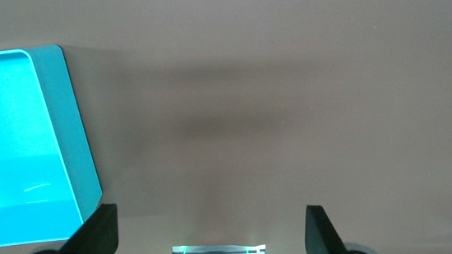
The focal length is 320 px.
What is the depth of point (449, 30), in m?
0.54
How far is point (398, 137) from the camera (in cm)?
59.8
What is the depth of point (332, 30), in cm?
53.4
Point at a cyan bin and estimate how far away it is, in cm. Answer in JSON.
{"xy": [34, 188], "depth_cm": 61.4}
